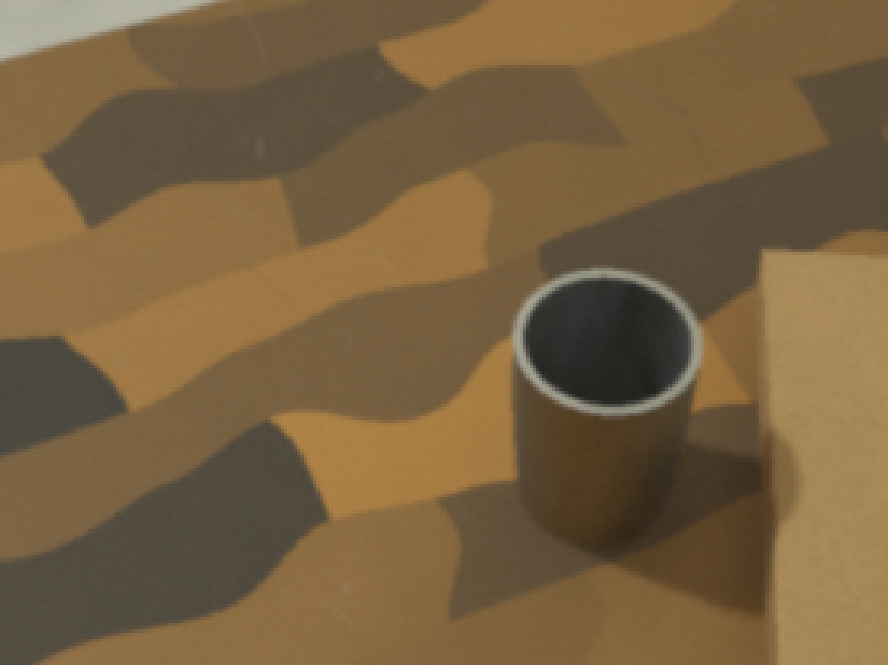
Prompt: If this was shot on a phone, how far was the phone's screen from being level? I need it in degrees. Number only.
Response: 40

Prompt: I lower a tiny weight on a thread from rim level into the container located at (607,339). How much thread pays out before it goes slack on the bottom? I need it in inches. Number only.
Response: 1.5

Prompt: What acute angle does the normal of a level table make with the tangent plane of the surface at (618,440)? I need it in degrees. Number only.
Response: 1

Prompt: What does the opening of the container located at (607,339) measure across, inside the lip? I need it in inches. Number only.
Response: 1.2

